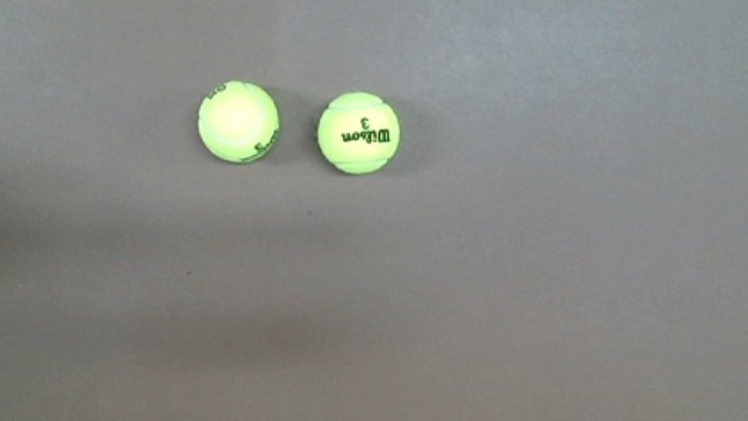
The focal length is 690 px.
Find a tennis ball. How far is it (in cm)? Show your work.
Pixel: (356, 135)
Opposite edges: (318, 133), (398, 133)
Apparent size = 398 - 318 = 80 px
Real size ≈ 6.6 cm
Distance = focal length · real size / apparent size = 690 · 6.6 / 80 = 56.9 cm
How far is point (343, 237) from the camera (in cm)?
63.5
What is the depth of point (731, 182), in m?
0.61
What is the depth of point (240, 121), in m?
0.56
